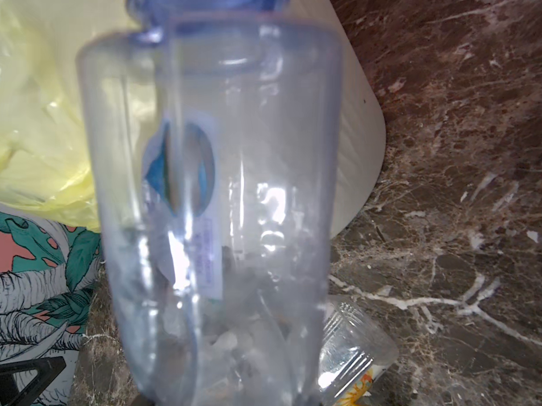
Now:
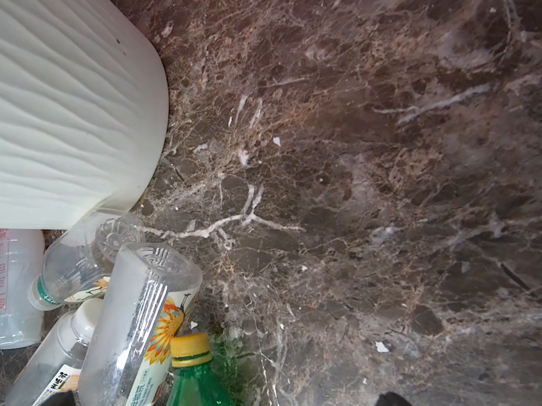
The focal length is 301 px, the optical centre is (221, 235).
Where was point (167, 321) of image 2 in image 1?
[358, 388]
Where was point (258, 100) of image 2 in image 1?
[513, 183]
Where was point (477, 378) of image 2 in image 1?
out of view
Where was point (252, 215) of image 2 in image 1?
[475, 307]
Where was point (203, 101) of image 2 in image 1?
[429, 166]
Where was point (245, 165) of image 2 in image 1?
[476, 249]
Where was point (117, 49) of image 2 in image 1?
[361, 107]
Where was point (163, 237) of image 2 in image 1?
[346, 290]
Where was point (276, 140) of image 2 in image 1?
[532, 234]
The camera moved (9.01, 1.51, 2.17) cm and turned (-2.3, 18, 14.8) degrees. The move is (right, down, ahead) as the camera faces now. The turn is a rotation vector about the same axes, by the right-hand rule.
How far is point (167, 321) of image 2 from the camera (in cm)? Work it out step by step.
In image 1: (358, 388)
Lens distortion: small, but non-square pixels can throw off triangulation
Depth ≈ 22.6 cm
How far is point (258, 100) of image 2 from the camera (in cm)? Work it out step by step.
In image 1: (513, 183)
Lens distortion: small, but non-square pixels can throw off triangulation
Depth ≈ 25.3 cm
